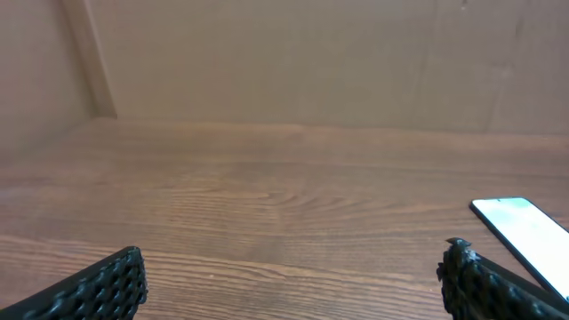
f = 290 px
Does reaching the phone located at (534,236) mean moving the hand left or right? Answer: right
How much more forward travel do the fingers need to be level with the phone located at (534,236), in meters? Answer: approximately 0.178 meters
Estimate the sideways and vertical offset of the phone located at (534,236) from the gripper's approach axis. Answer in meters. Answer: 0.278 meters right; 0.143 meters down
